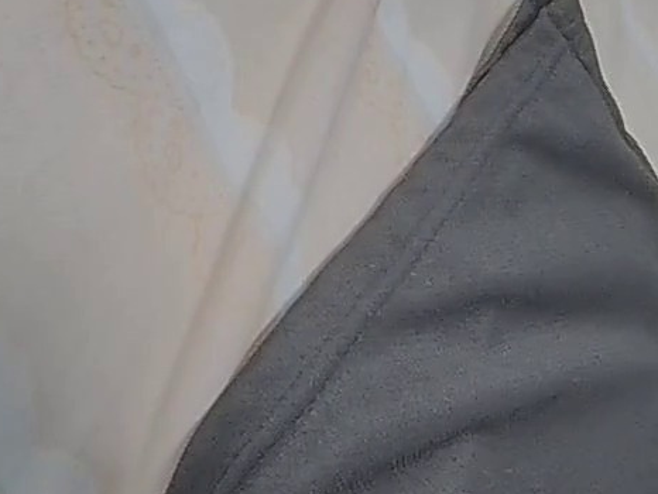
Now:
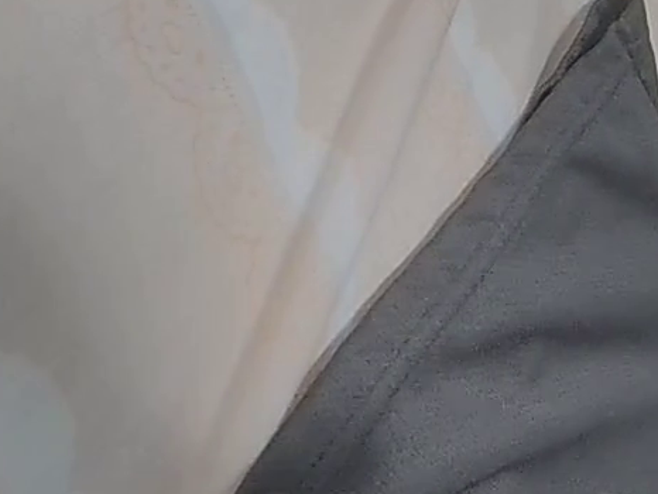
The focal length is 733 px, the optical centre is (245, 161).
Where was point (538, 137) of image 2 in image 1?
[476, 116]
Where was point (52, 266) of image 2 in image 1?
[7, 235]
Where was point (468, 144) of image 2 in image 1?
[406, 125]
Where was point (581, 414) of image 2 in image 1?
[543, 377]
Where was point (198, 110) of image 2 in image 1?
[137, 96]
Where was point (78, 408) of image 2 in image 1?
[35, 366]
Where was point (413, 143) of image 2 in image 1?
[350, 124]
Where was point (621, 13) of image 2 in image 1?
out of view
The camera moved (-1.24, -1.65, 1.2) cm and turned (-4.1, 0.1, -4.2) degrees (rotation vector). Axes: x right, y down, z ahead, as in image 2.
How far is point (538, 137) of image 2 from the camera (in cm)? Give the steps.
In image 1: (476, 116)
Lens distortion: too large to triangulate
Depth by eye: about 19.3 cm
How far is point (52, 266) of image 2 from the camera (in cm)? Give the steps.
In image 1: (7, 235)
Lens distortion: too large to triangulate
Depth by eye: about 11.9 cm
